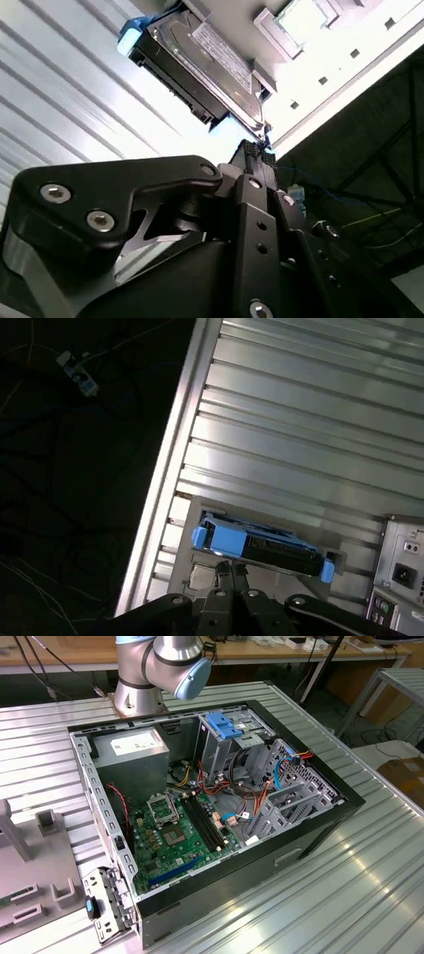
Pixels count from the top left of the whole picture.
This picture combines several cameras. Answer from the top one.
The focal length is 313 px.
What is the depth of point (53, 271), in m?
0.067
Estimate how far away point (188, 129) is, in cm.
37.4
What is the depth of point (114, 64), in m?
0.334
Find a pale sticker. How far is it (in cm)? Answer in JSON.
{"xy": [226, 56], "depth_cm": 25.8}
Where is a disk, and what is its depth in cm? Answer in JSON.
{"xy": [189, 68], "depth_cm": 18.5}
